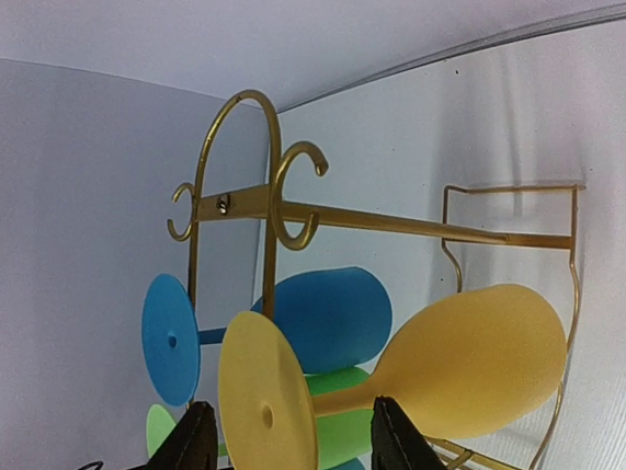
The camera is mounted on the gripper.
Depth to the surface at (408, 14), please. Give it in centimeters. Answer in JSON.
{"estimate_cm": 39.9}

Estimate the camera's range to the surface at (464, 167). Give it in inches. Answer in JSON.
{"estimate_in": 17.0}

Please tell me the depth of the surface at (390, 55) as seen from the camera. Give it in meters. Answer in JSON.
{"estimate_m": 0.513}

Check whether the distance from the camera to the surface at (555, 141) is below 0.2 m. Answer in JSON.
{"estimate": false}

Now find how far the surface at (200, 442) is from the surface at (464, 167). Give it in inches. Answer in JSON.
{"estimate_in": 17.0}

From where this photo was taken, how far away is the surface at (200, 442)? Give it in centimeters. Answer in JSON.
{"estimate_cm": 7.7}

